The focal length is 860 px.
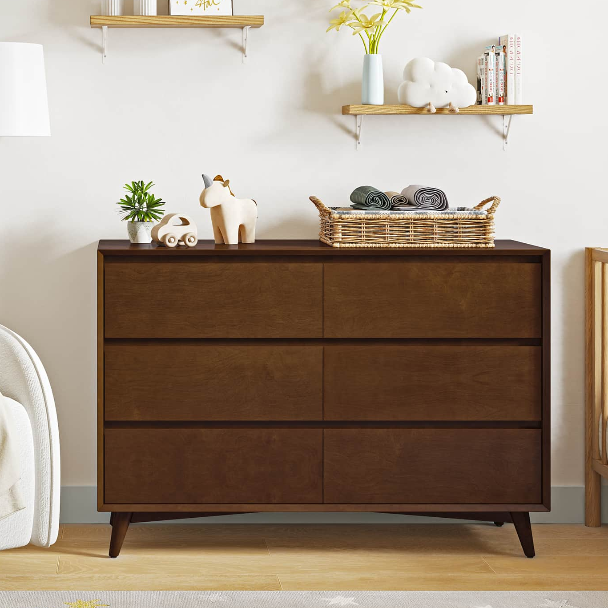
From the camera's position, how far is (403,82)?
2.65m

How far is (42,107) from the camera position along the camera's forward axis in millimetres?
2461

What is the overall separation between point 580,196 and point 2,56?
182 cm

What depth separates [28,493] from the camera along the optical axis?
2.14m

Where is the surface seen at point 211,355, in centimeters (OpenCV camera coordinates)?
(-26, 14, 238)

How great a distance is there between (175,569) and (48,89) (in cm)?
150

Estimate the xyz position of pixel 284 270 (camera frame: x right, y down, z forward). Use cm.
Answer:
(-5, -9, 236)

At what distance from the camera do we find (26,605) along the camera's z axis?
2.11 m

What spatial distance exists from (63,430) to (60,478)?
29 cm

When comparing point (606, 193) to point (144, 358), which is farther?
point (606, 193)

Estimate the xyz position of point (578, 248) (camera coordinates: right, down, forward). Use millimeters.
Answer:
(897, -180, 2808)

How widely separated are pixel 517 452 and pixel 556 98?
45.3 inches

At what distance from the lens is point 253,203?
254 cm

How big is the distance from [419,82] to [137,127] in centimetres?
89

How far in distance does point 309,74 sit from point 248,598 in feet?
5.18

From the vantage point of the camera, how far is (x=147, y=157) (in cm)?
272

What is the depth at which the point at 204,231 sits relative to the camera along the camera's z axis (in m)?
2.75

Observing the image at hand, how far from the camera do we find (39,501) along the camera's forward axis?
2184mm

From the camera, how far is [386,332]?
7.84ft
